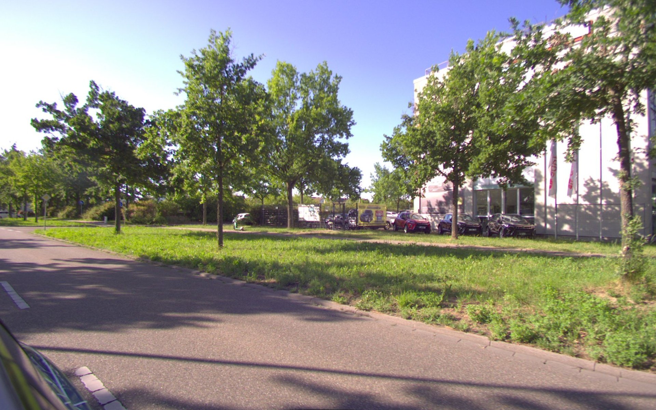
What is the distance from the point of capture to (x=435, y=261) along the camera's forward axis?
1004 centimetres

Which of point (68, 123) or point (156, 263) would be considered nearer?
point (156, 263)

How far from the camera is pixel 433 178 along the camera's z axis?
1694 cm

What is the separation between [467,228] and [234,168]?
15.2 m

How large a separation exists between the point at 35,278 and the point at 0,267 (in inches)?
116

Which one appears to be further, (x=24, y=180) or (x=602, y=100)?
(x=24, y=180)

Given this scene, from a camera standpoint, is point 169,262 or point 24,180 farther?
point 24,180

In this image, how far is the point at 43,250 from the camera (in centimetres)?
1533

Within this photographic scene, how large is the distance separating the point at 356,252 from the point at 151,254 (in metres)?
7.32

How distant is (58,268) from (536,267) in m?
13.0

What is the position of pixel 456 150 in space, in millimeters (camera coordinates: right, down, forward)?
(7155, -2741, 18172)

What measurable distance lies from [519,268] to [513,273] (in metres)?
0.97

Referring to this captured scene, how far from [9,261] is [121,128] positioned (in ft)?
36.3

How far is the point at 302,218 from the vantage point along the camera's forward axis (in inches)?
1148

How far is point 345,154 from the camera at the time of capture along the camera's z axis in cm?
2577

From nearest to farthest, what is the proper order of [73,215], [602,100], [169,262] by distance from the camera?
1. [602,100]
2. [169,262]
3. [73,215]

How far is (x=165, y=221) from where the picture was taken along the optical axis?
156 feet

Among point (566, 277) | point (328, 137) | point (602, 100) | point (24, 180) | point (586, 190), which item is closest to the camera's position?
point (602, 100)

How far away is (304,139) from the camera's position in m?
23.5

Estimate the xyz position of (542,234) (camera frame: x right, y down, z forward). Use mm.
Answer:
(14180, 1925, 22013)

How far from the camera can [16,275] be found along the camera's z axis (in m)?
8.47

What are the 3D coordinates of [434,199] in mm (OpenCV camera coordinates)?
(9450, -406, 28967)

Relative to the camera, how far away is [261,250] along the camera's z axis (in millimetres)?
13738
